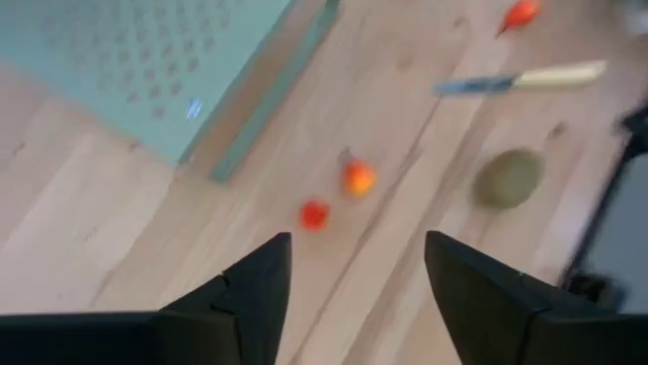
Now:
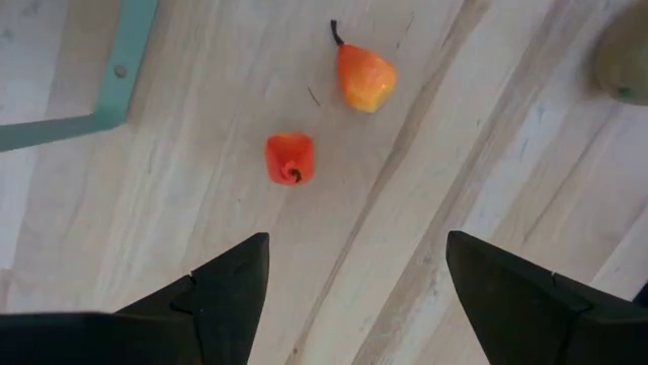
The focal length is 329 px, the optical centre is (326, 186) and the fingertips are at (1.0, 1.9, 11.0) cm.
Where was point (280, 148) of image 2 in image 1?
[312, 207]
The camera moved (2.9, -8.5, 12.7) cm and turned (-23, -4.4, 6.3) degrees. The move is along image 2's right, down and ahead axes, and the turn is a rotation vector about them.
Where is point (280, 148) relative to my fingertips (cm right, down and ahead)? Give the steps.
In image 1: (312, 207)
Lens distortion: small
Corrected for the turn = (312, 207) rotated by (23, 4.4, -6.3) degrees = (332, 71)
Shift in y = 71 - 148 = -77 px
Pixels from centre = 71 - 186 = -115 px
Depth = (focal length · move down - pixels from centre · move ahead) / shift = (329 · (-8.5) - (-115) · 12.7) / (-77) = (-2796.5 - (-1460.5)) / (-77) = -1336 / (-77) = 17.4 cm
Right of the camera = (x - centre x) · depth / focal length = (280 - 326) · 17.4 / 329 = -2.4 cm
Down from the camera = (y - centre y) · depth / focal length = (148 - 186) · 17.4 / 329 = -2.0 cm
Offset = (right, down, depth) - fingertips = (-2.4, -2.0, 17.4) - (1.0, 1.9, 11.0) = (-3.4, -3.9, 6.4) cm
Between the fingers? no
